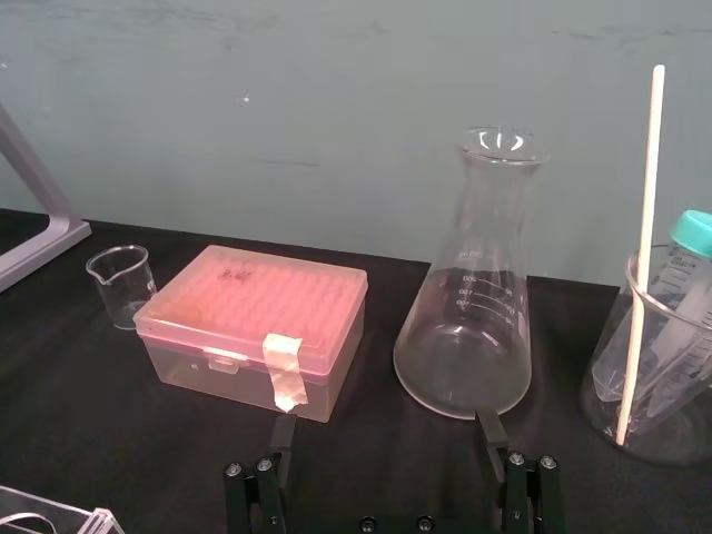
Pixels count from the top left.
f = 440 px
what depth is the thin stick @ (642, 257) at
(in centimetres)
The depth is 22.2 centimetres.
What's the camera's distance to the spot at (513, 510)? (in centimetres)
The depth is 13.5 centimetres.
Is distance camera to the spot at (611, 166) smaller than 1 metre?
yep
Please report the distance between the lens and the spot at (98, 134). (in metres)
0.692 metres.
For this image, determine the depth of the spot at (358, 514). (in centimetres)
Around 21.0 centimetres.
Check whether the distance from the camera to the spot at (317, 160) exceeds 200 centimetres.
nope
